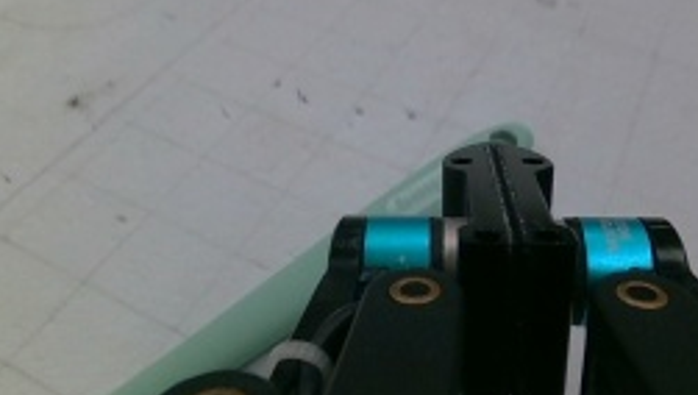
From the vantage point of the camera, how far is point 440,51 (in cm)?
18.2

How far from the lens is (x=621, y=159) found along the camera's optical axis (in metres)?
0.153

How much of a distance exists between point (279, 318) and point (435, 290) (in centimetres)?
6.6

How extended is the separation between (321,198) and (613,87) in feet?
0.308

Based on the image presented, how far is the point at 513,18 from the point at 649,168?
0.233 ft

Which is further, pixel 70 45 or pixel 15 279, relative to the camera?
pixel 70 45

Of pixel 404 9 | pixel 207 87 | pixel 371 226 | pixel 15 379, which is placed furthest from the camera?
pixel 404 9

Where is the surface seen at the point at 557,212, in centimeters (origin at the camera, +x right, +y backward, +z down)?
(5.1, -14.3, 0.4)

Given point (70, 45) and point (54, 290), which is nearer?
point (54, 290)

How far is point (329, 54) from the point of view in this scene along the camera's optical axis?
0.182 meters

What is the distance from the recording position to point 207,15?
19.4cm

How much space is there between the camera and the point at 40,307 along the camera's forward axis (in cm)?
13.4

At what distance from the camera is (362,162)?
15.5cm

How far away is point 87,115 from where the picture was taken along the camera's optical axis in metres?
0.168

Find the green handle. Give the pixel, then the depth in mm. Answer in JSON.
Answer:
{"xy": [262, 315], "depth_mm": 130}

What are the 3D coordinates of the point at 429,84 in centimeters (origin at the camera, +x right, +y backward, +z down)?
(2.4, -17.3, -3.3)

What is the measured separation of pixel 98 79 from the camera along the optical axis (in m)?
0.177

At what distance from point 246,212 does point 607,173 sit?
0.301ft
